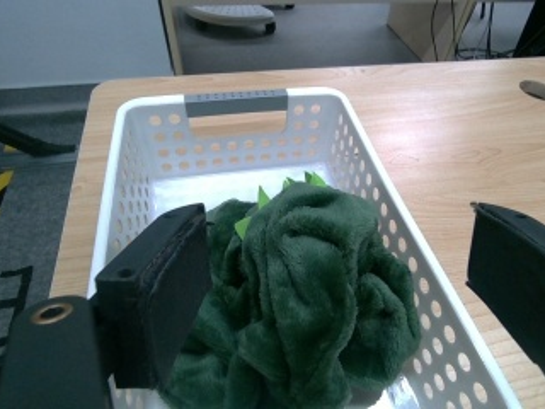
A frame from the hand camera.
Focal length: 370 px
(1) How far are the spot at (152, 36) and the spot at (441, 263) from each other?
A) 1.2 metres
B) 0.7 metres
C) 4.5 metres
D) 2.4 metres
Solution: A
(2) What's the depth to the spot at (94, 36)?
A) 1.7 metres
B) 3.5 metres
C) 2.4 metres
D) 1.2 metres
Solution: D
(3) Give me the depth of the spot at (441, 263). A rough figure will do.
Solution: 0.3 metres
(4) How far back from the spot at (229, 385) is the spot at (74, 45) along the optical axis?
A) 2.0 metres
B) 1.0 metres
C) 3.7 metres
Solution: B
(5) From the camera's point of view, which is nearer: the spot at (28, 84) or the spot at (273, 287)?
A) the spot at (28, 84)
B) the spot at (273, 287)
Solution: B
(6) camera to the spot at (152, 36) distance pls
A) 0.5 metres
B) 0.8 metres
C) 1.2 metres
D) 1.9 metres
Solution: C
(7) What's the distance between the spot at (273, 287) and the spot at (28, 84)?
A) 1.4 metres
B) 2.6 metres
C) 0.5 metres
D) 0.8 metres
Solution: A
